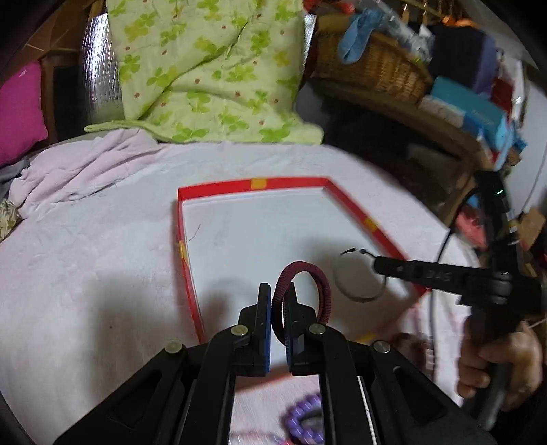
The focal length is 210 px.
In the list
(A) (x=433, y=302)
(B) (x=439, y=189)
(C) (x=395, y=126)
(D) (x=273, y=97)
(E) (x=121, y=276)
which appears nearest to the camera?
(E) (x=121, y=276)

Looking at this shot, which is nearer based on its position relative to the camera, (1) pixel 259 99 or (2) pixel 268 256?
(2) pixel 268 256

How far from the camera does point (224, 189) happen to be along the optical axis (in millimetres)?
308

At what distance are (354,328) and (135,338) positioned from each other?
0.219 meters

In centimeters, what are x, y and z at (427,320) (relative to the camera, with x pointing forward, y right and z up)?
(20.8, 20.7, -11.4)

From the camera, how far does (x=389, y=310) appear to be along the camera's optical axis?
0.696ft

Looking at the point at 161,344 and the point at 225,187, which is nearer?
the point at 161,344

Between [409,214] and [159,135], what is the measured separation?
68.9cm

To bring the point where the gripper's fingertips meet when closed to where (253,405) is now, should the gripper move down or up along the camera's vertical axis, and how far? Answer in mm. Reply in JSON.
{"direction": "down", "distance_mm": 105}

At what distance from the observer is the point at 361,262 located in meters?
0.262

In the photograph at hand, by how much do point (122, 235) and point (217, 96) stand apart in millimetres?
618

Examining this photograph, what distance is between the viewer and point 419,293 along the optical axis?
223mm

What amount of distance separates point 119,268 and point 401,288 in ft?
1.187

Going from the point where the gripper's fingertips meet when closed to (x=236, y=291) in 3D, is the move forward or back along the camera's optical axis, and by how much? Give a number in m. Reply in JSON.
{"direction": "forward", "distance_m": 0.072}

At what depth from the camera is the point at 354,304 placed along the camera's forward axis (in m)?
0.212

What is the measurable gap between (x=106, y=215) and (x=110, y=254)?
0.098 metres

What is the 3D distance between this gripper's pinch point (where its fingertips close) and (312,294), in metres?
0.098

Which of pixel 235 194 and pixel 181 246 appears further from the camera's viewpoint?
pixel 235 194

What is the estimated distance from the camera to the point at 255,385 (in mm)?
135

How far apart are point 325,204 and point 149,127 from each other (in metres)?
0.529

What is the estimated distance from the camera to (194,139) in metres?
0.525

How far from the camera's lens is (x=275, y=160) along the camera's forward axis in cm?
48.7

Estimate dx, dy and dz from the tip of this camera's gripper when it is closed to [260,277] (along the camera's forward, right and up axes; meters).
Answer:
(0.089, -0.014, -0.010)

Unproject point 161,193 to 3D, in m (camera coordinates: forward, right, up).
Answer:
(0.322, -0.194, 0.073)

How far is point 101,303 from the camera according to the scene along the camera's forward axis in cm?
16.3

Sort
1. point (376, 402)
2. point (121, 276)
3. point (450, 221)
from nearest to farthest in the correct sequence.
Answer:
point (376, 402)
point (121, 276)
point (450, 221)

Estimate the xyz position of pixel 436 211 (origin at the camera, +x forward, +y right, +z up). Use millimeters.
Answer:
(598, 597, 86)
